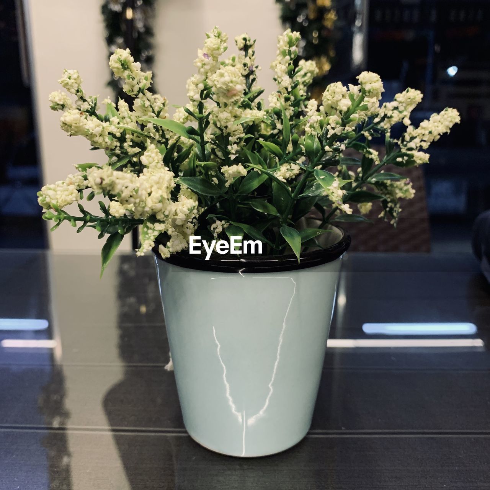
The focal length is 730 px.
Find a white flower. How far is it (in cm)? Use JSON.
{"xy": [285, 67], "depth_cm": 38.0}
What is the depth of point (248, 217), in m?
0.389
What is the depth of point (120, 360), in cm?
49.4
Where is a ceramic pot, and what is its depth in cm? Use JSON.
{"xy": [249, 343], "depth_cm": 37.6}
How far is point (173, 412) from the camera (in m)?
0.435
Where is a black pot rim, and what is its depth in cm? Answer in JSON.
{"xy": [259, 261], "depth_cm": 35.9}
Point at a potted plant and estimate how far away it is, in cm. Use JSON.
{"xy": [247, 218], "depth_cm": 38.8}
